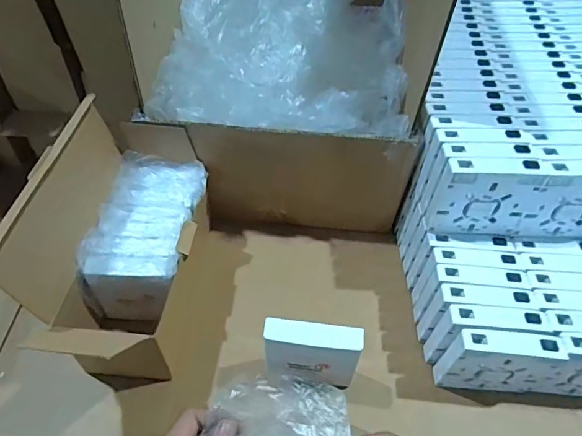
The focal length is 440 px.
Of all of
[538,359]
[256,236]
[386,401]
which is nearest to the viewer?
[538,359]

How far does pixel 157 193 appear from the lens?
461 millimetres

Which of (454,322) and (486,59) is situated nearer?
(454,322)

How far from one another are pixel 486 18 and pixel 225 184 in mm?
402

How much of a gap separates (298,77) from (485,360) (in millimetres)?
352

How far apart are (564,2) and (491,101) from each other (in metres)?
0.28

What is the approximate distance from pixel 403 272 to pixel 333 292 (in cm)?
8.9

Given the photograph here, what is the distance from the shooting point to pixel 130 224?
441mm

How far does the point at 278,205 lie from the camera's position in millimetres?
559

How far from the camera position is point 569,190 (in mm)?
420

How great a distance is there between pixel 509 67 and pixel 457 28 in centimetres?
8.9

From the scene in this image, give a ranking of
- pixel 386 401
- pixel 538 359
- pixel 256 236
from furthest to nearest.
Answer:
pixel 256 236 → pixel 386 401 → pixel 538 359

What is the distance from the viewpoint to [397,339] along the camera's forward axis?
0.48 meters

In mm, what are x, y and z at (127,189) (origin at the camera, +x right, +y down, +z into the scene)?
(-174, -30, 461)

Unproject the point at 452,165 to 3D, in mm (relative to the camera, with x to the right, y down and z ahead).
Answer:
(146, -48, 408)

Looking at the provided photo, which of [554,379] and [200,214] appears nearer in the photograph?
[554,379]

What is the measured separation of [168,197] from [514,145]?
1.127 feet

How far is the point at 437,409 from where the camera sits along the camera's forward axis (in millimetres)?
437

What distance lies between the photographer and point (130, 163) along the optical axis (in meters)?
0.47

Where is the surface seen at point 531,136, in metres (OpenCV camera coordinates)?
(0.230, -0.078, 0.437)

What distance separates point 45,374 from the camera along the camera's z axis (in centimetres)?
42.2

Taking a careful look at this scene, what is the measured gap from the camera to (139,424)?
1.317 ft
